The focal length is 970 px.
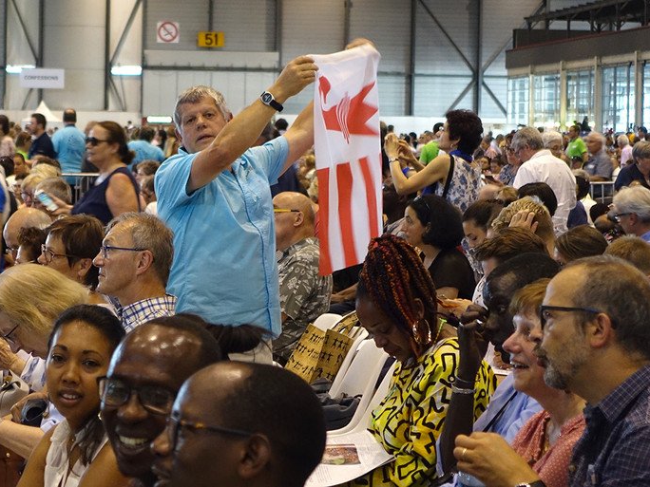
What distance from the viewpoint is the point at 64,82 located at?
23.2 meters

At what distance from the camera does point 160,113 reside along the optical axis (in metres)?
25.3

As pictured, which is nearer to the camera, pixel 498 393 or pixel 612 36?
pixel 498 393

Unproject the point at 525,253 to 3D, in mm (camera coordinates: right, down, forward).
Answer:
(626, 33, 3041)

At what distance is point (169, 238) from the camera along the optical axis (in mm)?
3325

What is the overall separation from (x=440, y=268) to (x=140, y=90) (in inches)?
842

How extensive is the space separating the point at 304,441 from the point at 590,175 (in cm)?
1225

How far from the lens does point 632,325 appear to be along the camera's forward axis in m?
2.06

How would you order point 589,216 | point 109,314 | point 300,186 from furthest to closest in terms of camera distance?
1. point 589,216
2. point 300,186
3. point 109,314

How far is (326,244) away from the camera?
3953 mm

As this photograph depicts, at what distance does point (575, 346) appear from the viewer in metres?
2.10

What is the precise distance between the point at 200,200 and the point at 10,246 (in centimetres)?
231

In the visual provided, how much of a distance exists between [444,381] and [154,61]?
23.3 metres

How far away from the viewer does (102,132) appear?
18.8ft

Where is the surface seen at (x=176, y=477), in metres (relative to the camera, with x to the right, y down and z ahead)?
(-0.24, 0.37, 1.54)

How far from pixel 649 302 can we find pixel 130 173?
160 inches

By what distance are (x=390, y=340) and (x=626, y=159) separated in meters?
13.5

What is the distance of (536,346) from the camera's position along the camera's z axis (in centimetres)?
232

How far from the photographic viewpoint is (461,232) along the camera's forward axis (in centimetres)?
497

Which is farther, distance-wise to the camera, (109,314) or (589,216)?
(589,216)

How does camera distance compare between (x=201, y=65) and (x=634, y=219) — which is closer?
(x=634, y=219)

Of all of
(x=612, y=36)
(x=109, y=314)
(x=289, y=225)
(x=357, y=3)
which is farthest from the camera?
(x=357, y=3)

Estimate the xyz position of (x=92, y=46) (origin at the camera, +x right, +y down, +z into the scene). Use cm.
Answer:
(-584, -494, 2437)
